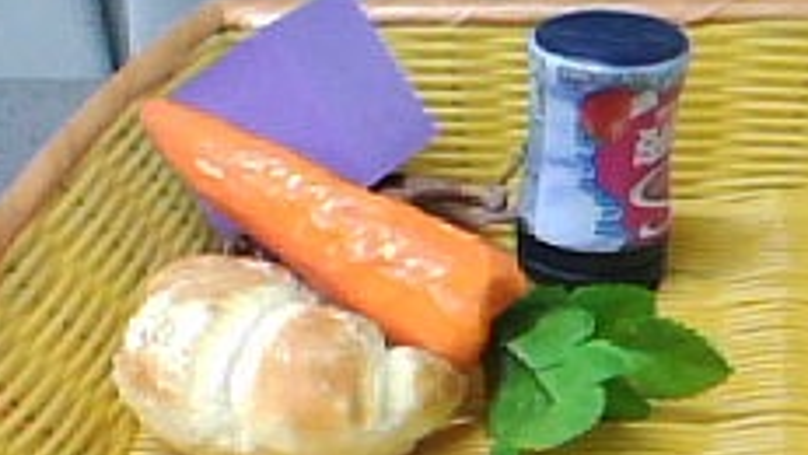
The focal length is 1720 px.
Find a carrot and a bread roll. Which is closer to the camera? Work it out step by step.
Carrot: at (372, 250), depth: about 47.5 cm
Bread roll: at (271, 383), depth: about 42.5 cm
Comparison: 42.5 < 47.5
Answer: bread roll
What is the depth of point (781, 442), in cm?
45.9
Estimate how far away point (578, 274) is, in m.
0.54
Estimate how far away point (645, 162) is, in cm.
51.4
